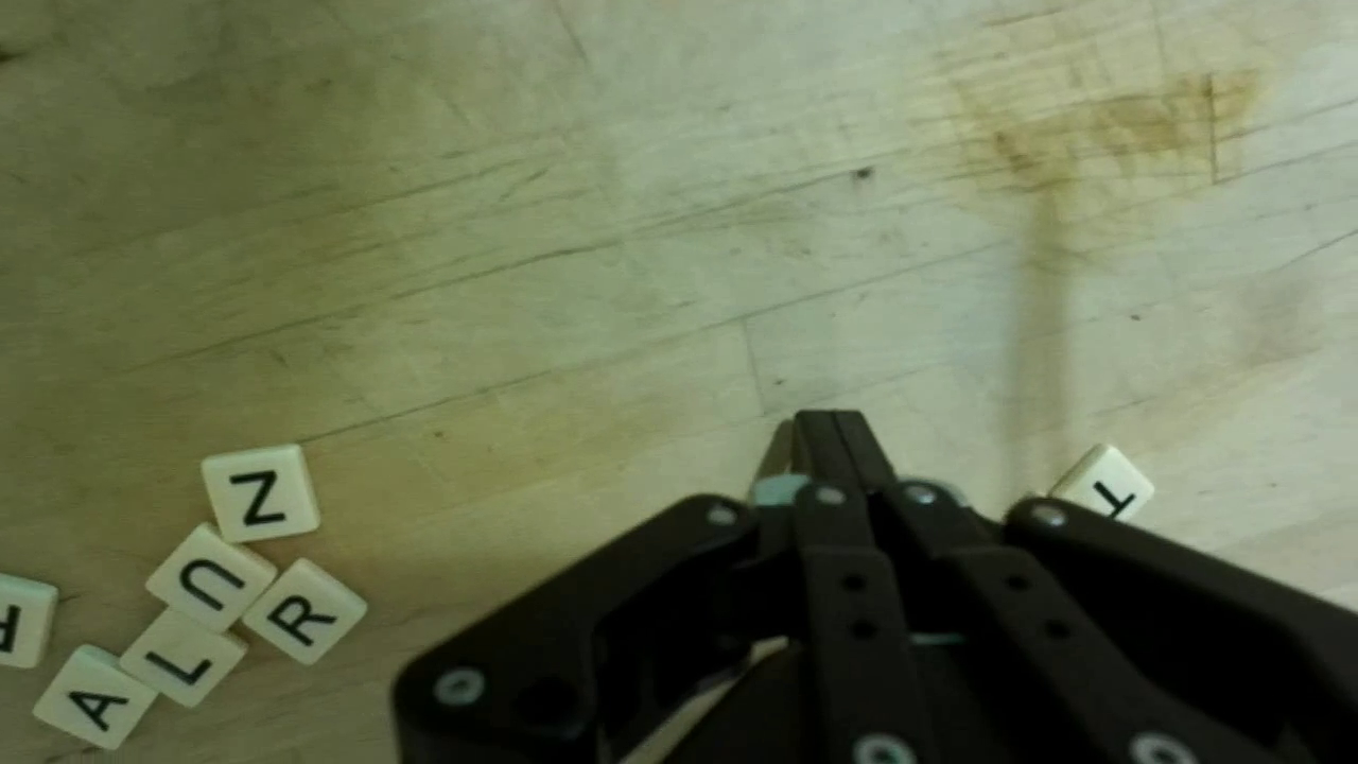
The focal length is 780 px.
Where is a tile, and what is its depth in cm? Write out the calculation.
Position in the image: (309, 608)
Edge pixels: (275, 644), (336, 581)
Apparent size = sqrt((336 - 275)**2 + (644 - 581)**2) = 88 px
Real size ~ 1.9 cm
Distance from the camera = focal length * real size / apparent size = 780 * 1.9 / 88 = 16.8 cm
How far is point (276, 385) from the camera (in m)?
0.16
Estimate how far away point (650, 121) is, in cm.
15.2
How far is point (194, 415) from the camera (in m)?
0.16
